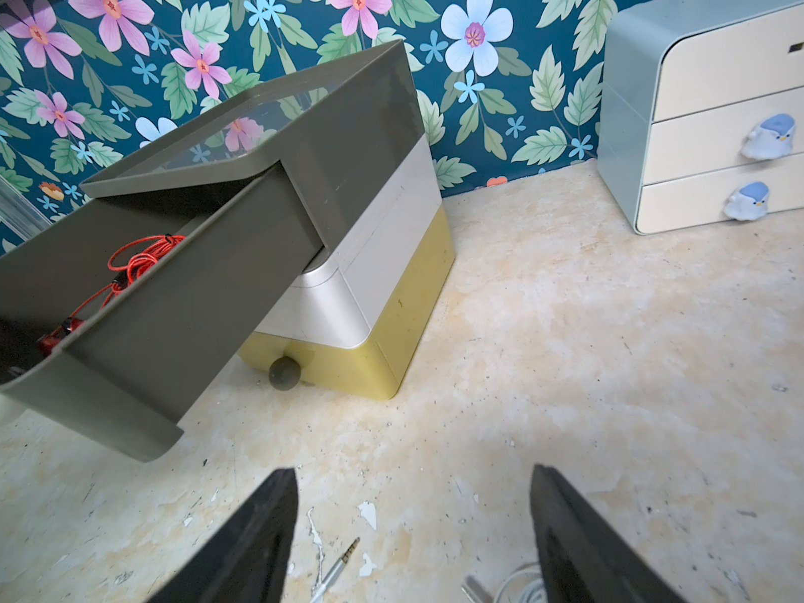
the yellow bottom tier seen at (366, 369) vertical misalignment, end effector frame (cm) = down 8
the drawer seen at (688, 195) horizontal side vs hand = right
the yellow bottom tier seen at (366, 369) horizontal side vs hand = left
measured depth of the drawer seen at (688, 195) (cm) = 32
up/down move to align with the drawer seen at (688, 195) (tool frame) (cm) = up 2
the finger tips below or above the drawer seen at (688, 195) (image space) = below
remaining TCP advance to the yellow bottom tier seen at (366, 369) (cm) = 16
